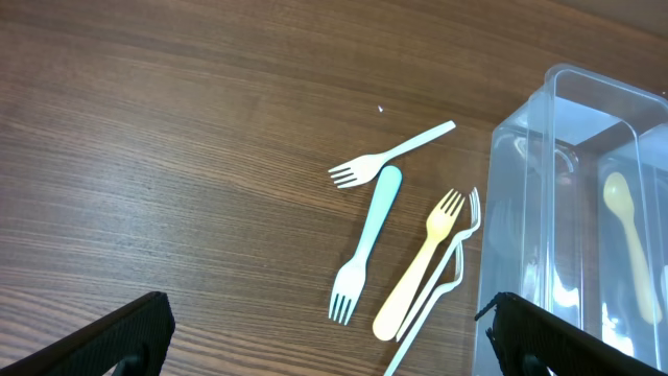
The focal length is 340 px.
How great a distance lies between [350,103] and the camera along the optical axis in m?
0.36

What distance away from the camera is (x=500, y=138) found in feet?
1.24

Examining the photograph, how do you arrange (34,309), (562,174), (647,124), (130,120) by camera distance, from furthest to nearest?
(562,174) > (647,124) > (130,120) > (34,309)

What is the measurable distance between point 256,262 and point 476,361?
0.22 meters

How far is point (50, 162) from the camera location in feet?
0.96

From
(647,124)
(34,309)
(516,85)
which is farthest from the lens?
(516,85)

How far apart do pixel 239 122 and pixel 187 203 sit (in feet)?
0.30

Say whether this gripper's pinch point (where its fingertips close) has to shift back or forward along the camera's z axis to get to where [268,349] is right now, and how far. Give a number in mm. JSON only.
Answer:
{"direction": "forward", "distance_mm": 182}

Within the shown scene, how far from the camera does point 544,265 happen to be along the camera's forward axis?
9.64 inches

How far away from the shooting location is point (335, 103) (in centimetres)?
36.1

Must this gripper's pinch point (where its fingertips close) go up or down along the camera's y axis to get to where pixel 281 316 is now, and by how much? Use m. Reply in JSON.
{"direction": "down", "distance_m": 0.075}

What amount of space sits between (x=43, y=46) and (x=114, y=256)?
0.726 ft

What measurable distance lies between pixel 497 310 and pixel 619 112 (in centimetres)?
35.2

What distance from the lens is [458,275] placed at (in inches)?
12.74

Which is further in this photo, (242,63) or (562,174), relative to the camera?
(562,174)

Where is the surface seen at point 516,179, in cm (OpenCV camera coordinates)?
(18.8, -1.0, 34.8)

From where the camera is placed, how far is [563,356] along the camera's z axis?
0.222 ft

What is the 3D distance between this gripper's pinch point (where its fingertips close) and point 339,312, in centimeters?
21.3

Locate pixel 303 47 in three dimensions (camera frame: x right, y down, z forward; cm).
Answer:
(-3.4, -15.7, 37.6)

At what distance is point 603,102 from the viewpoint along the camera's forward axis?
1.068 feet

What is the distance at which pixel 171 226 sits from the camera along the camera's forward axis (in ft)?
0.96

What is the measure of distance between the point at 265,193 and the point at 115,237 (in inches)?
5.11

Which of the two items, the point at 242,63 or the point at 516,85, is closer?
the point at 242,63

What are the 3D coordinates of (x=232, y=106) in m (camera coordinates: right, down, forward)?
(-0.102, -0.083, 0.339)

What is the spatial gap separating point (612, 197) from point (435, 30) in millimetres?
282

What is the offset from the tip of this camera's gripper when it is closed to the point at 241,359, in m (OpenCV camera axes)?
(-0.073, 0.104, 0.176)

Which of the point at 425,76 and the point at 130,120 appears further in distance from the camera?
the point at 425,76
